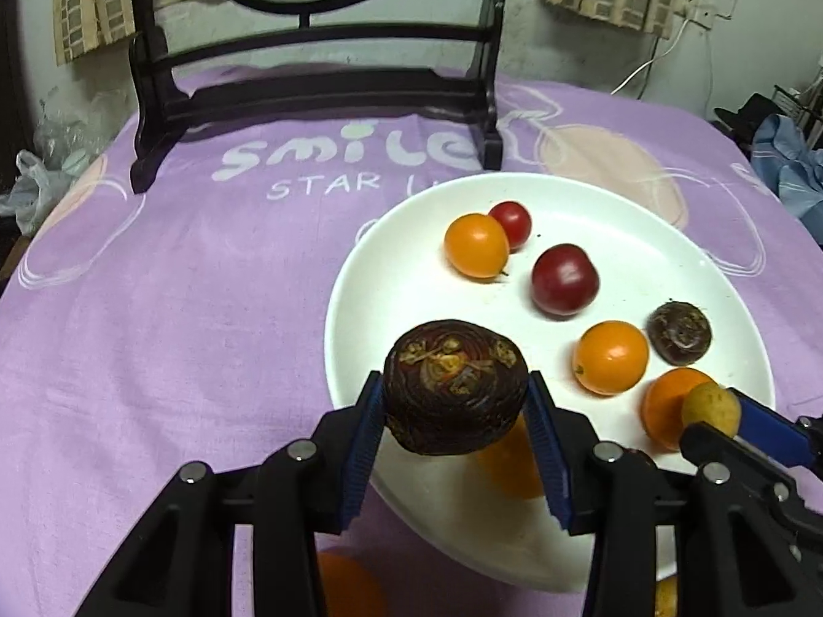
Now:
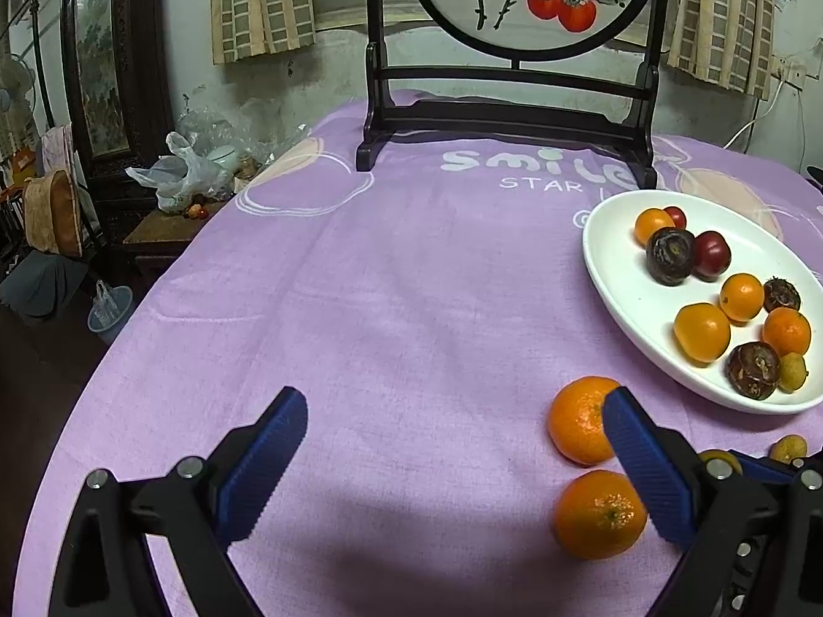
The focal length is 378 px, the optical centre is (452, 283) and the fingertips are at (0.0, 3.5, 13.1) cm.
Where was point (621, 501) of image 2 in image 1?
out of view
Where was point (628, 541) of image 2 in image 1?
out of view
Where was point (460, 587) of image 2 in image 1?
out of view
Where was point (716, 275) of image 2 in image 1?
[575, 311]
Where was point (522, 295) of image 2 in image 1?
[266, 382]
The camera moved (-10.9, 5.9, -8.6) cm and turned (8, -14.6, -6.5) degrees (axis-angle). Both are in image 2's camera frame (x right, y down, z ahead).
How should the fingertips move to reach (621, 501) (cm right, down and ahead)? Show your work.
Match in image 1: out of view, so can't triangulate
Depth ≈ 13.0 cm
Right of the camera ≈ 7.2 cm
Down from the camera ≈ 9.4 cm
From the fingertips = (right, down, depth) − fingertips = (7.2, 9.4, 13.0) − (0.0, 3.5, 13.1) = (7.2, 5.9, -0.1) cm
Is that point where the fingertips would close? no
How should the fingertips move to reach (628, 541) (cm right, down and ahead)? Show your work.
Match in image 1: out of view, so can't triangulate
Depth ≈ 12.2 cm
Right of the camera ≈ 7.6 cm
Down from the camera ≈ 11.2 cm
From the fingertips = (right, down, depth) − fingertips = (7.6, 11.2, 12.2) − (0.0, 3.5, 13.1) = (7.6, 7.7, -0.9) cm
Is that point where the fingertips would close? no
